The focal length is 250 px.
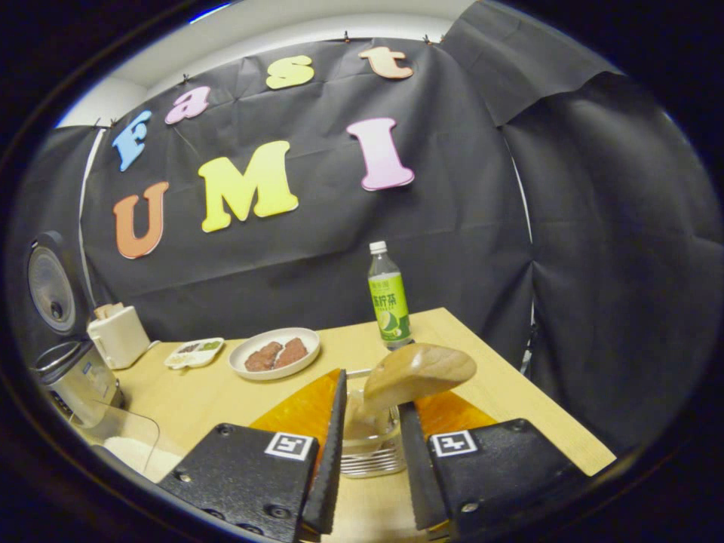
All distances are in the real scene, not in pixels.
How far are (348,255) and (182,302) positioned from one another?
0.59 m

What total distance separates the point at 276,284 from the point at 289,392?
0.45m

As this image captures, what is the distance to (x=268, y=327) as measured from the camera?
713 millimetres

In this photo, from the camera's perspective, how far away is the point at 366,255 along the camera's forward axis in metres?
0.72

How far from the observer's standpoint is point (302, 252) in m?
0.71

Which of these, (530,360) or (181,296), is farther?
(530,360)

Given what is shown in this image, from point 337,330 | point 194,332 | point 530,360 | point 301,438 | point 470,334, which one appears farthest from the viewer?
point 530,360

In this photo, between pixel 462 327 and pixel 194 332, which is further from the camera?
pixel 194 332

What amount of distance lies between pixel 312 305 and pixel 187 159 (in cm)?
78.7

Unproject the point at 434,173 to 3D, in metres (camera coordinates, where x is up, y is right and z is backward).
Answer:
(0.354, 0.226, -0.688)

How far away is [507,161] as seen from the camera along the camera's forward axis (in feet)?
2.16

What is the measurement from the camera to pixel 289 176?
0.69 metres

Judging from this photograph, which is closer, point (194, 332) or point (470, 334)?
point (470, 334)

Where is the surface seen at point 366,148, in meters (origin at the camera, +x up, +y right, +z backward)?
(0.447, 0.014, -0.684)

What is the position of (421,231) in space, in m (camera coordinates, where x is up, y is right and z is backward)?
(0.137, 0.179, -0.704)

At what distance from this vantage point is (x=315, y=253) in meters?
0.71

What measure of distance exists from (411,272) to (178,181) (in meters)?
0.90

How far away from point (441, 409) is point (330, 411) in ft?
0.17

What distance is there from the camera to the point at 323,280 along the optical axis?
72.1 cm

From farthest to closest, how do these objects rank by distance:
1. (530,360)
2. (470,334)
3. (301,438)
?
(530,360) → (470,334) → (301,438)

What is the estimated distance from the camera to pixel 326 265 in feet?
2.35

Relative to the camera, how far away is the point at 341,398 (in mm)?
107

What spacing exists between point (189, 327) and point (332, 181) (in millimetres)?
721
